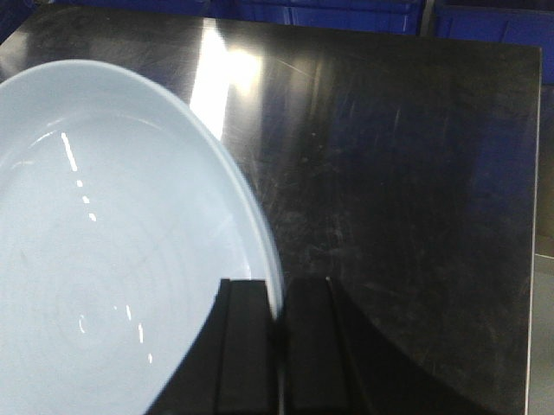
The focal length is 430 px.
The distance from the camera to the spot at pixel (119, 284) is 15.1 centimetres.
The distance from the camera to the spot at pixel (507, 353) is 26.8 centimetres.
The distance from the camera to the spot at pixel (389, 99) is 40.9 centimetres.
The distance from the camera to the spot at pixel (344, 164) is 37.4 centimetres.
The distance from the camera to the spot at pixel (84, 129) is 15.8 centimetres.
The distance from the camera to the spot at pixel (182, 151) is 14.2 centimetres.
